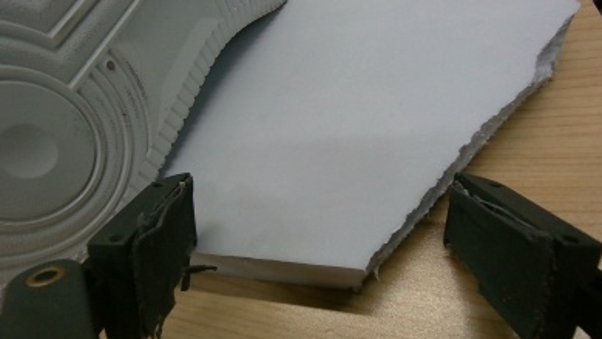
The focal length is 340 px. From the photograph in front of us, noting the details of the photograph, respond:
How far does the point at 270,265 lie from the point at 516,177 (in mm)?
88

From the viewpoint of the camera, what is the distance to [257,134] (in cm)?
13.4

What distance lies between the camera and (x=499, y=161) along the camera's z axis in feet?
0.397

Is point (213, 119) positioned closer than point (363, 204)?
No

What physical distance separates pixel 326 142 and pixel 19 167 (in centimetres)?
9.0

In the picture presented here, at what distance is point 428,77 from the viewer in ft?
0.418

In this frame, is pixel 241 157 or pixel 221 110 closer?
pixel 241 157

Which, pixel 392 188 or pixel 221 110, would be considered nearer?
pixel 392 188

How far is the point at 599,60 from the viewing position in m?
0.137

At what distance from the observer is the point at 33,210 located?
8.7cm

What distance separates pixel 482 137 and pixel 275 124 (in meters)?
0.074

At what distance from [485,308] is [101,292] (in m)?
0.097

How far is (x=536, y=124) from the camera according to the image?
12.6 centimetres

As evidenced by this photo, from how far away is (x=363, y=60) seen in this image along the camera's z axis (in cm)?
14.3

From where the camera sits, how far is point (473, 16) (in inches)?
5.56

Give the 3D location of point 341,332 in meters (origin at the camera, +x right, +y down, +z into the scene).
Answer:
(0.012, 0.048, 0.099)

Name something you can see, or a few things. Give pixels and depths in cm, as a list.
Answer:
- ridged sneaker sole [34,144]: 8.5 cm

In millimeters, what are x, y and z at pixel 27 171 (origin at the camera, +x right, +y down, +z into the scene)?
(-71, 1, 85)
